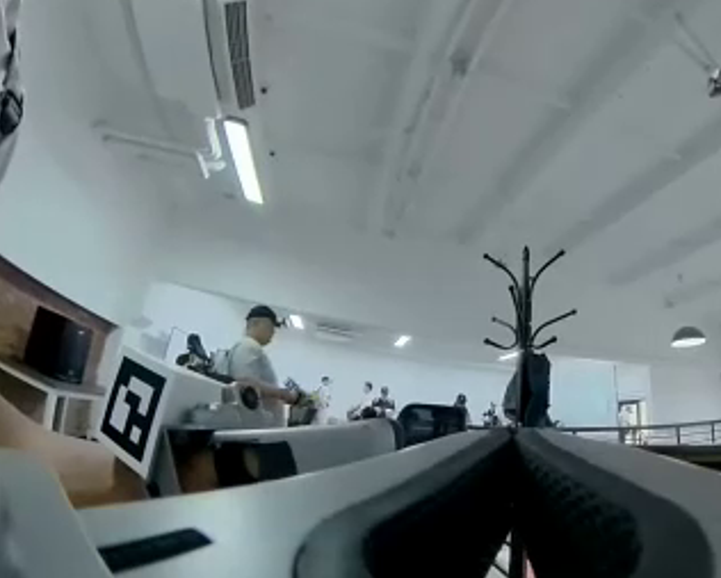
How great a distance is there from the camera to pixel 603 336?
5299mm

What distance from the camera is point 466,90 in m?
3.024

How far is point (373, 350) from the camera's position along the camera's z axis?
6602 millimetres

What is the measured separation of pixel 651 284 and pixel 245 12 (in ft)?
23.576

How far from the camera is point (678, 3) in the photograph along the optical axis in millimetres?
1345

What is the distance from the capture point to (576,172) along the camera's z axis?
3577 millimetres

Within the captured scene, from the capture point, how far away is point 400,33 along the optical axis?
2624 mm

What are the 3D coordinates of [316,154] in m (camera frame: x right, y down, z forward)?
(-0.632, -1.677, 4.413)

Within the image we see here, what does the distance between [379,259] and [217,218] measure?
2.868 metres

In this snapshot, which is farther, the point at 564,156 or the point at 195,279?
the point at 195,279

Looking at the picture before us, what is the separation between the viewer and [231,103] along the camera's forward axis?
2.947 metres

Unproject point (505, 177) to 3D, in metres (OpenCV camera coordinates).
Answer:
(1.791, -1.460, 4.020)

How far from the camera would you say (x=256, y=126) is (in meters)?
4.058

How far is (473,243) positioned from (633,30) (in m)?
4.106

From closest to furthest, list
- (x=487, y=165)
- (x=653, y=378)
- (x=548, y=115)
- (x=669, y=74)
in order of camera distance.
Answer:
1. (x=669, y=74)
2. (x=548, y=115)
3. (x=487, y=165)
4. (x=653, y=378)

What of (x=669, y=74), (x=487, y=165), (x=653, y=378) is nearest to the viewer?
(x=669, y=74)

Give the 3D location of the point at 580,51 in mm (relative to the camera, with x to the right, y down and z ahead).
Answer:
(1775, -2157, 2189)

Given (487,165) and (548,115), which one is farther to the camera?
(487,165)

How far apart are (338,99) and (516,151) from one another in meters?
2.120

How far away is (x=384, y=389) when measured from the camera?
6493mm

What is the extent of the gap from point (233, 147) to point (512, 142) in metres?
3.003

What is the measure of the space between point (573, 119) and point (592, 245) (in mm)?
2734
